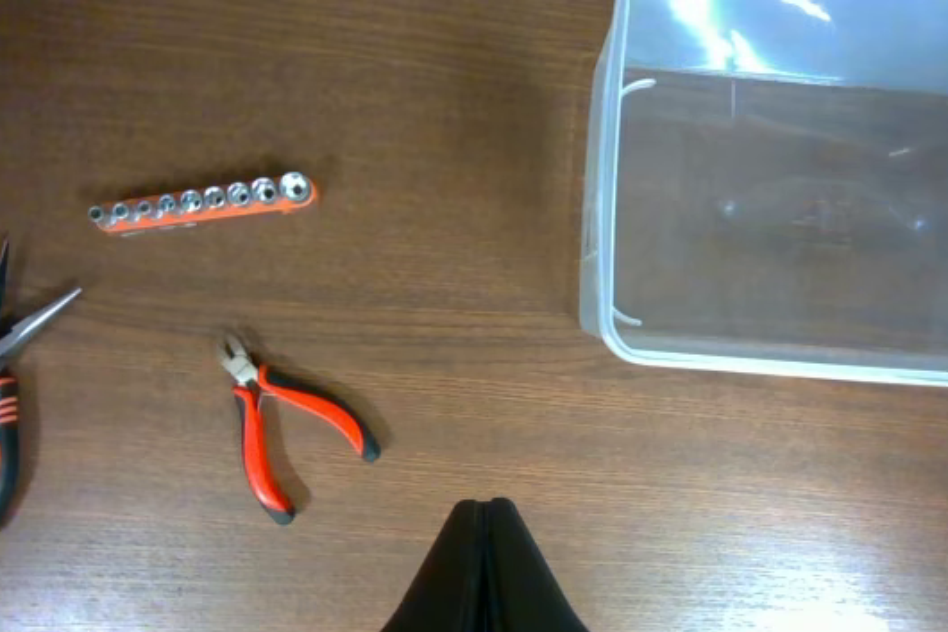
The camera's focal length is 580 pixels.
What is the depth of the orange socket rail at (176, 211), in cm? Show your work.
Real span ≈ 12.2 cm
Endpoints: (95, 225), (316, 189)
Apparent span = √((316 − 95)² + (225 − 189)²) = 224 px
Distance from the camera = focal length × real span ÷ apparent span = 580 × 12.2 ÷ 224 = 31.6 cm
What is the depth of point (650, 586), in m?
0.34
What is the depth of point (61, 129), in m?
0.33
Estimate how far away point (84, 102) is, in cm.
33.1
